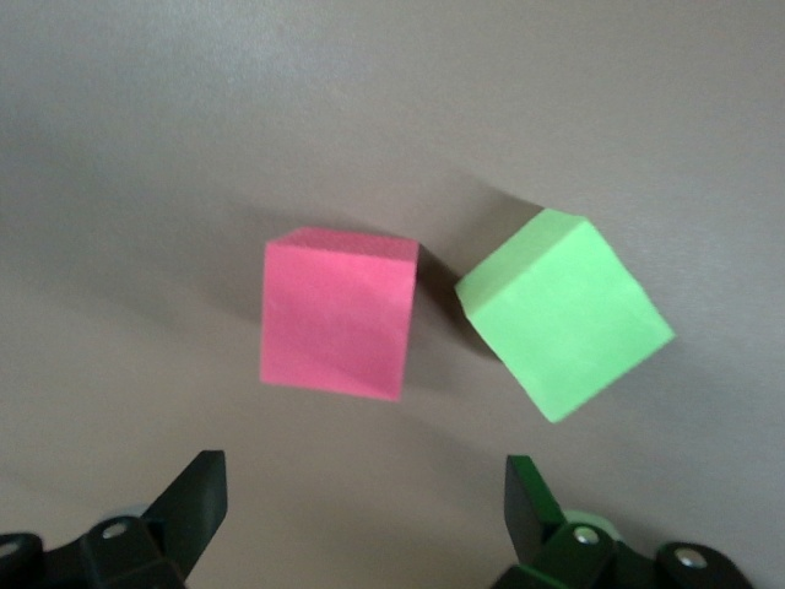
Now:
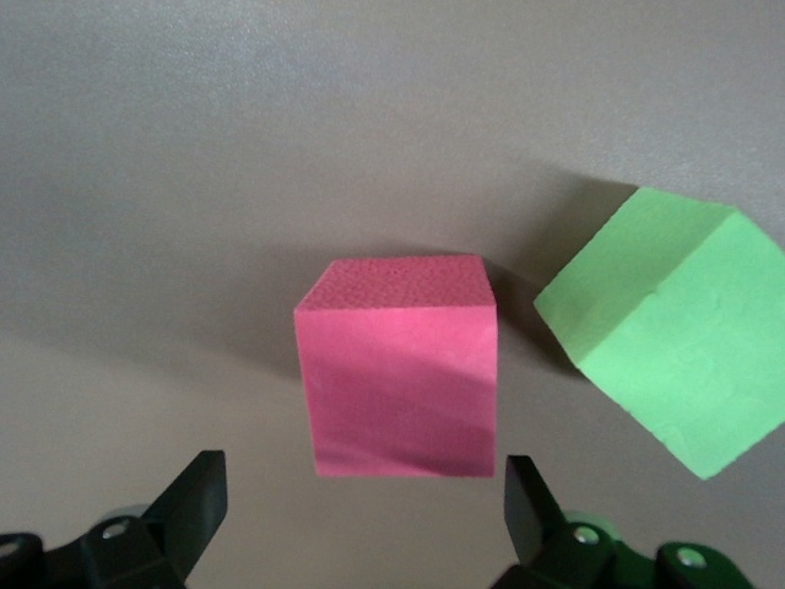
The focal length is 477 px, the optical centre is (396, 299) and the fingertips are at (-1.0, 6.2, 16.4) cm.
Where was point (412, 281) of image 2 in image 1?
[360, 244]
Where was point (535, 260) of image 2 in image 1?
[460, 253]
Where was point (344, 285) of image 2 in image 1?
[307, 238]
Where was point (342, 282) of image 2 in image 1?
[307, 237]
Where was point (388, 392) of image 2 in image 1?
[327, 317]
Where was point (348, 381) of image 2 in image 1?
[298, 305]
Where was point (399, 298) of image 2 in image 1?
[346, 249]
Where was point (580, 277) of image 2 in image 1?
[487, 266]
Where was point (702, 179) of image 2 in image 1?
[591, 210]
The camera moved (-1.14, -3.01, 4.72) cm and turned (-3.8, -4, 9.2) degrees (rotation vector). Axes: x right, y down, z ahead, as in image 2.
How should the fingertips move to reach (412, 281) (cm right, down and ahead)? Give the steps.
Same point in image 1: (360, 244)
Lens distortion: small
Corrected for the turn = (360, 244) rotated by (3.8, 4, -9.2) degrees = (382, 216)
Parallax in y = 216 − 281 = -65 px
Pixels from centre = 216 − 299 = -83 px
Depth = (focal length × move down − pixels from centre × move ahead) / parallax = (477 × (-3.01) − (-83) × 4.72) / (-65) = (-1435.77 − (-391.76)) / (-65) = -1044.01 / (-65) = 16.1 cm
Right of the camera = (x − centre x) × depth / focal length = (412 − 396) × 16.1 / 477 = 0.5 cm
Down from the camera = (y − centre y) × depth / focal length = (281 − 299) × 16.1 / 477 = -0.6 cm
From the fingertips = (right, down, depth) − fingertips = (0.5, -0.6, 16.1) − (-1.0, 6.2, 16.4) = (1.5, -6.8, -0.3) cm
Between the fingers? no
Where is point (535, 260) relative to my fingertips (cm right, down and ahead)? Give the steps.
Same point in image 1: (460, 253)
Lens distortion: small
Corrected for the turn = (460, 253) rotated by (3.8, 4, -9.2) degrees = (484, 208)
Parallax in y = 208 − 260 = -52 px
Pixels from centre = 208 − 299 = -91 px
Depth = (focal length × move down − pixels from centre × move ahead) / parallax = (477 × (-3.01) − (-91) × 4.72) / (-52) = (-1435.77 − (-429.52)) / (-52) = -1006.25 / (-52) = 19.4 cm
Right of the camera = (x − centre x) × depth / focal length = (535 − 396) × 19.4 / 477 = 5.7 cm
Down from the camera = (y − centre y) × depth / focal length = (260 − 299) × 19.4 / 477 = -1.6 cm
From the fingertips = (right, down, depth) − fingertips = (5.7, -1.6, 19.4) − (-1.0, 6.2, 16.4) = (6.7, -7.8, 3.0) cm
Between the fingers? no
